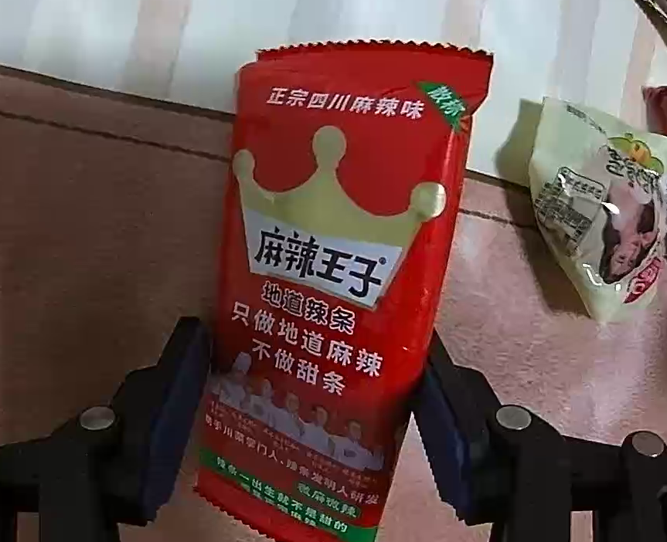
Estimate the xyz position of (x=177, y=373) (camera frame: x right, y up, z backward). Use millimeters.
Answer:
(-31, -22, -91)

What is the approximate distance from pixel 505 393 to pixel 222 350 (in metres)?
0.097

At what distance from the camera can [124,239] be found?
11.2 cm

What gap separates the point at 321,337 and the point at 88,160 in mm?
72

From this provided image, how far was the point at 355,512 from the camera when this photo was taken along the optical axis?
0.107 metres

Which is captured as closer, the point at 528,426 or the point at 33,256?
the point at 528,426

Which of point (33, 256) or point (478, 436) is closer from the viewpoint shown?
point (478, 436)

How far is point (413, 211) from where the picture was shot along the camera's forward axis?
8.7 centimetres

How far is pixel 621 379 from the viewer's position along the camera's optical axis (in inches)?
6.63

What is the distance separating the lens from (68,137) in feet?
0.339

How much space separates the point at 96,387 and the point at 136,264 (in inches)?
1.49

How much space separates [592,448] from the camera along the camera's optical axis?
7.2 cm

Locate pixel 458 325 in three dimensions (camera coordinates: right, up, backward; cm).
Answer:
(3.9, -1.8, -14.4)

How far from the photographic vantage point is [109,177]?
108 millimetres

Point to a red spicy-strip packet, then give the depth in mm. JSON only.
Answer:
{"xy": [345, 265], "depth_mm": 94}

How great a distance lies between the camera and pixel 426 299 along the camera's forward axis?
9.1 cm

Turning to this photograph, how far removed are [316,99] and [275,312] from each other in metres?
0.047
